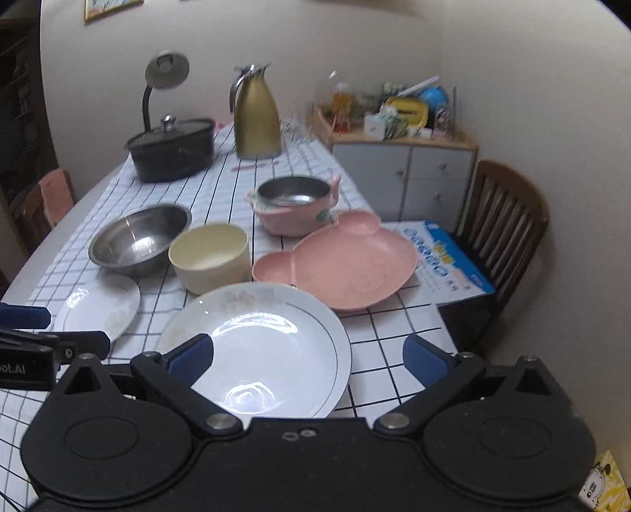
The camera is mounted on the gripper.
Q1. Can you estimate how far the cluttered little sideboard at pixel (402, 173) is from the desk lamp at pixel (165, 71)? Report lengths in millimeters.
A1. Roughly 893 mm

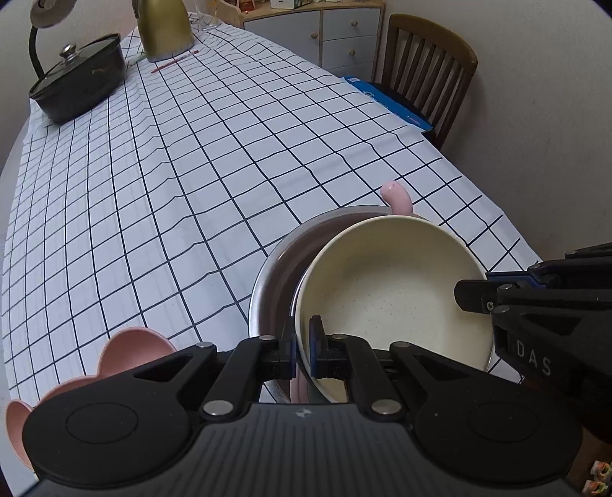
Q2. Can you estimate how far the cream bowl at pixel (389, 290) is from the steel bowl at pixel (272, 279)? Report lengths in millimeters.
A2. Roughly 87 mm

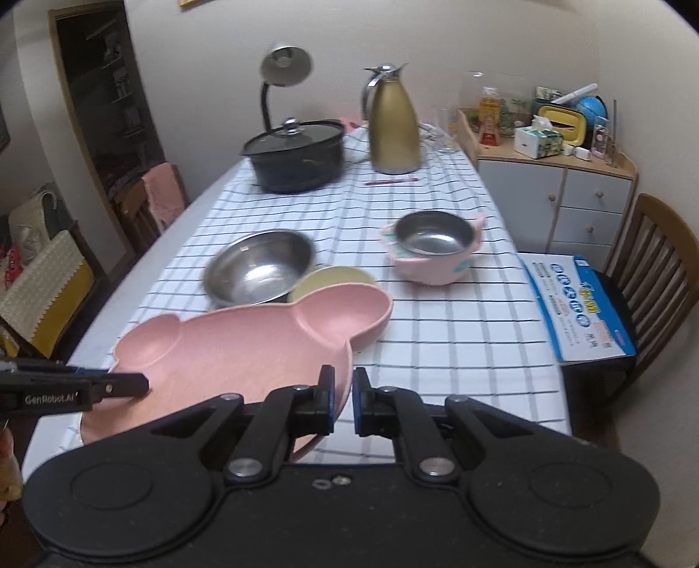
Q3. Can you estimate how far the cluttered cabinet at pixel (554, 192) is from the blue-white box at pixel (572, 306)? Report lengths in millimeters.
A3. Roughly 354 mm

